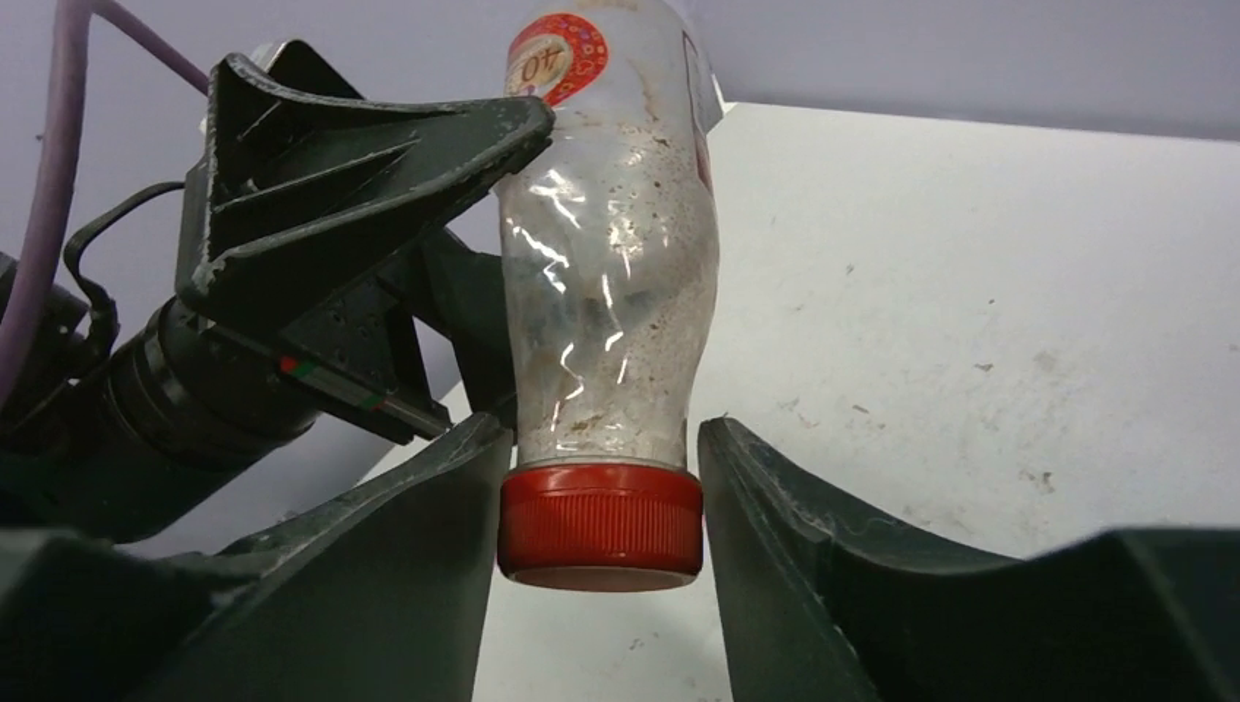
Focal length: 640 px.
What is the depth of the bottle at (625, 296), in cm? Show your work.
Real size ≈ 4.4 cm
Edges: (506, 296), (714, 296)
Size in pixels = 714 - 506 = 208 px
Depth = focal length × real size / size in pixels = 640 × 4.4 / 208 = 13.5 cm
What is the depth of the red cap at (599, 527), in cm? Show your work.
Real size ≈ 3.7 cm
Edges: (500, 527), (701, 527)
Size in pixels = 701 - 500 = 201 px
Depth = focal length × real size / size in pixels = 640 × 3.7 / 201 = 11.8 cm
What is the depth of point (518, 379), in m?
0.13
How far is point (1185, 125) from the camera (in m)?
0.52
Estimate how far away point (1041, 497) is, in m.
0.39
